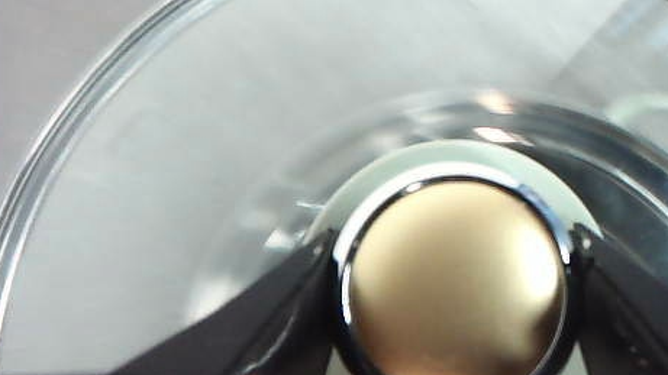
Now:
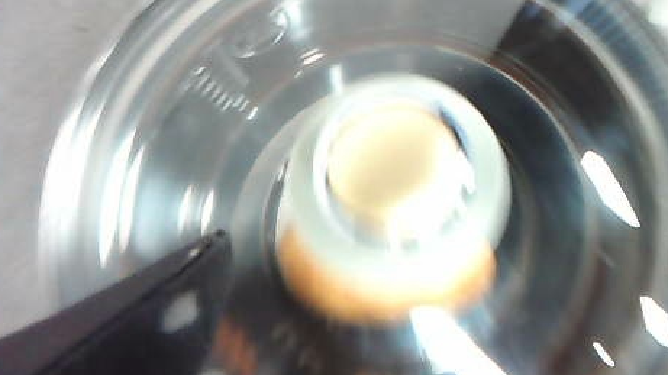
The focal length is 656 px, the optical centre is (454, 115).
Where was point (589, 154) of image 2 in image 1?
out of view
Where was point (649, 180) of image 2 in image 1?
out of view
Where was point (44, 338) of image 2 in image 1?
on the gripper
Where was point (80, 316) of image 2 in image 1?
on the gripper
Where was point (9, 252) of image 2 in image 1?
out of view
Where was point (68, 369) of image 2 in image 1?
on the gripper
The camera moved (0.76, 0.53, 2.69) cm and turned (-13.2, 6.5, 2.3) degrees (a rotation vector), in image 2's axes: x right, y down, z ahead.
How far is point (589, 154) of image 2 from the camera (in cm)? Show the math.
In image 1: out of view, so can't triangulate
Depth ≈ 31.5 cm
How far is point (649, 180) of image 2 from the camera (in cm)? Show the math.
In image 1: out of view, so can't triangulate
Depth ≈ 27.0 cm
